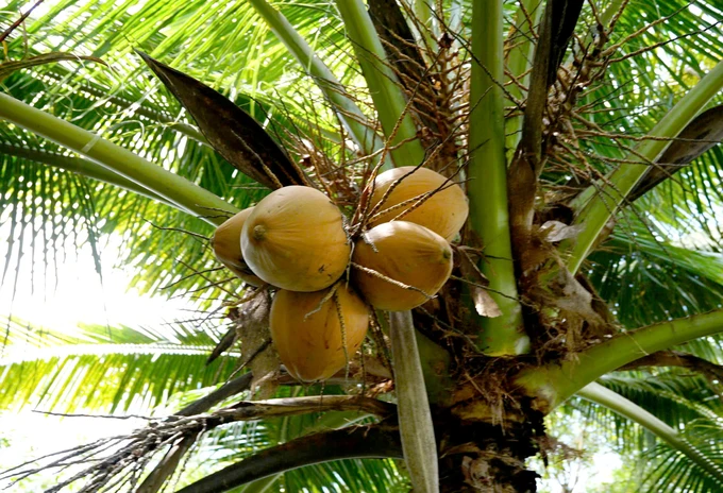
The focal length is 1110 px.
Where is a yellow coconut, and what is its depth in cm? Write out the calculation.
Pixel: (296, 240)
Edges: (253, 210), (342, 272)
Size in pixels = √((342 − 253)² + (272 − 210)²) = 108 px
Real size ≈ 17.0 cm
Distance = focal length × real size / size in pixels = 1110 × 17.0 / 108 = 174.7 cm
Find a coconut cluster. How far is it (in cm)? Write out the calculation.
Pixel: (326, 252)
Edges: (246, 282), (467, 207)
Size in pixels = √((467 − 246)² + (282 − 207)²) = 233 px
Real size ≈ 37.8 cm
Distance = focal length × real size / size in pixels = 1110 × 37.8 / 233 = 180.1 cm
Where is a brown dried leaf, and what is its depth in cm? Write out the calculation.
Pixel: (230, 129)
Edges: (136, 50), (306, 184)
Size in pixels = √((306 − 136)² + (184 − 50)²) = 216 px
Real size ≈ 40.7 cm
Distance = focal length × real size / size in pixels = 1110 × 40.7 / 216 = 209.2 cm
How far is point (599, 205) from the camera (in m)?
2.438
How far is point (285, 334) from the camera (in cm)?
184.9
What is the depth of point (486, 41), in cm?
225.4
